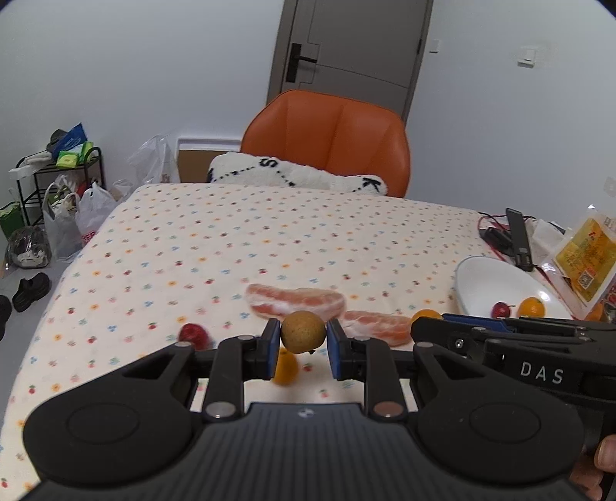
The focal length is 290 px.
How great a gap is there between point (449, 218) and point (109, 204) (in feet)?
4.490

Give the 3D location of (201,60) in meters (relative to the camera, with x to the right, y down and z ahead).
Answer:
(-0.563, -1.060, 1.200)

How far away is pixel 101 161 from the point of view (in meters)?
1.333

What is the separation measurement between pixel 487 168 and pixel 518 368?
1.257 m

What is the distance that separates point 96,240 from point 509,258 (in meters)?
0.633

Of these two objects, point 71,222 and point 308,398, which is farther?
point 71,222

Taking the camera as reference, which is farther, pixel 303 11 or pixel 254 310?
pixel 303 11

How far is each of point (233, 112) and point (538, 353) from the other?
1.667m

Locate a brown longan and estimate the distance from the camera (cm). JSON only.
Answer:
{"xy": [302, 332], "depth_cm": 14.5}

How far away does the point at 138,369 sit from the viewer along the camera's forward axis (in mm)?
75

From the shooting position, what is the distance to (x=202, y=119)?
55.33 inches

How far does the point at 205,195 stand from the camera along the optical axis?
408 mm

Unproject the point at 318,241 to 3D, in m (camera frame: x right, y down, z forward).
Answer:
(0.015, -0.021, 0.354)

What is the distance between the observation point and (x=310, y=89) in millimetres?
1419

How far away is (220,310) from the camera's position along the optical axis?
236 mm

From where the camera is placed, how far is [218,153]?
1.472 m

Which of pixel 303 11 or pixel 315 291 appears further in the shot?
pixel 303 11

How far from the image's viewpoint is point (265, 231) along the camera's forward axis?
35.4 centimetres
